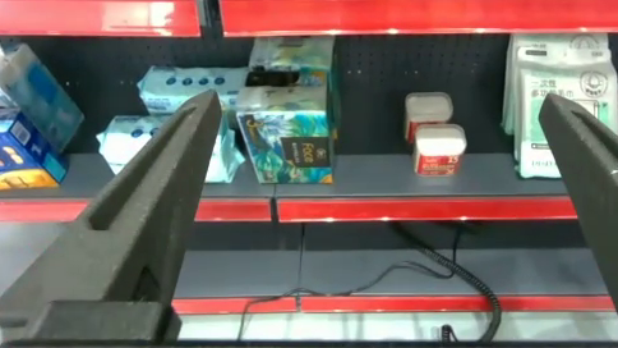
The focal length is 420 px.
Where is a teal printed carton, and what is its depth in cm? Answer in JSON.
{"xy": [1, 155], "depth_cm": 66.5}
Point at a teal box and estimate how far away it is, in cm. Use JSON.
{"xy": [282, 118], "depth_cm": 60.1}
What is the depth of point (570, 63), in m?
0.746
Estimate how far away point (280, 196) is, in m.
0.702
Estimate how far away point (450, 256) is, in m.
1.005
